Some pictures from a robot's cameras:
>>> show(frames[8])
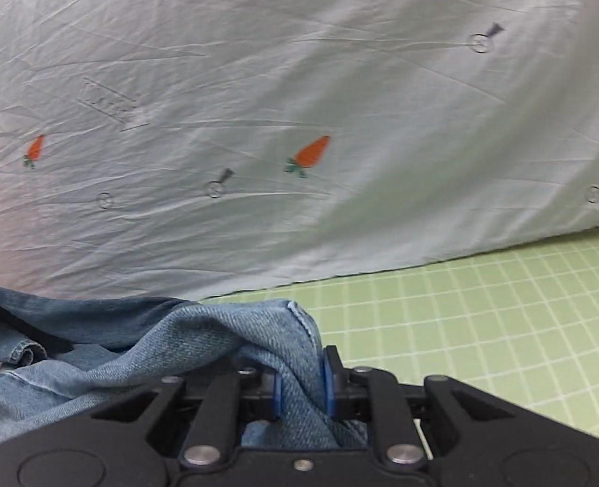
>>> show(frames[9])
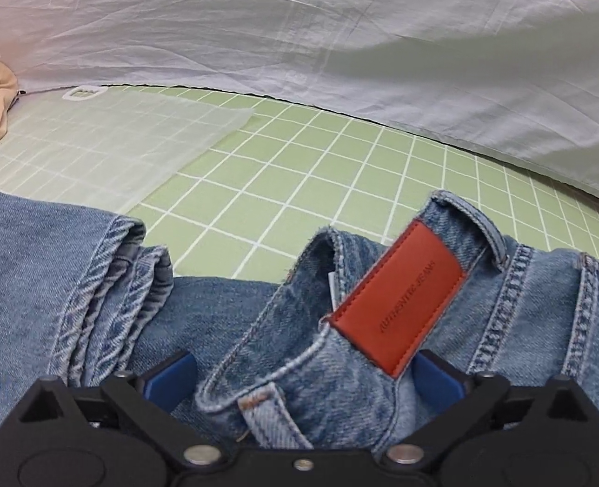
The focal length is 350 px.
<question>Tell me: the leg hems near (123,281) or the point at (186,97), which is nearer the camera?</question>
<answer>The leg hems near (123,281).</answer>
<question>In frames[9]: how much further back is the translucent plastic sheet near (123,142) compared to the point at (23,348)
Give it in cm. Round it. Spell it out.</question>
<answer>Eighteen centimetres.</answer>
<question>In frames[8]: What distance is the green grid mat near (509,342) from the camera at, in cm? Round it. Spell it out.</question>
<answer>Thirty-three centimetres.</answer>
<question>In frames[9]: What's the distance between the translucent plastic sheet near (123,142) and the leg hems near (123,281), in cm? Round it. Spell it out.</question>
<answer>Twenty-two centimetres.</answer>
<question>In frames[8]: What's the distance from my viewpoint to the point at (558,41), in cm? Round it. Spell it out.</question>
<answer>Twenty-nine centimetres.</answer>
